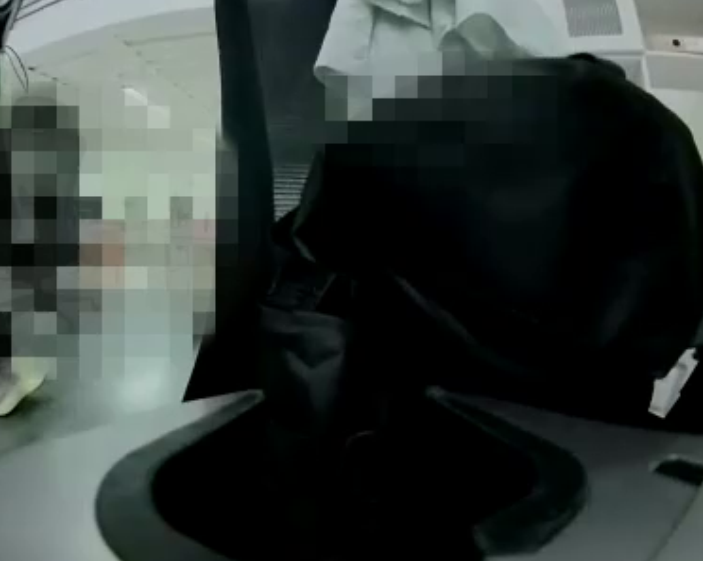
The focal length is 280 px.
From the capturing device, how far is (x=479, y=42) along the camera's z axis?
19.0 cm

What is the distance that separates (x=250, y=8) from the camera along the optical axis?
210 mm

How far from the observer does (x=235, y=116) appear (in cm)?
19.9

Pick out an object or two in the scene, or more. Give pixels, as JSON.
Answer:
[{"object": "bag", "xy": [537, 246]}]

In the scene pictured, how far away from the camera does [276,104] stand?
8.67 inches

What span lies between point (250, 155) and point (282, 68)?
0.332ft

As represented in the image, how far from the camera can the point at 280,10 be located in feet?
0.72

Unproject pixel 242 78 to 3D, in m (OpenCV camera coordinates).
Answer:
(-0.096, -0.176, 0.205)

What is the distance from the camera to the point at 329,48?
0.20 meters

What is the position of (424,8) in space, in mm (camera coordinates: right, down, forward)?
(75, -273, 210)

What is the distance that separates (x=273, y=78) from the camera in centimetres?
21.9

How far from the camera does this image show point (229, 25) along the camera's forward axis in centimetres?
19.8
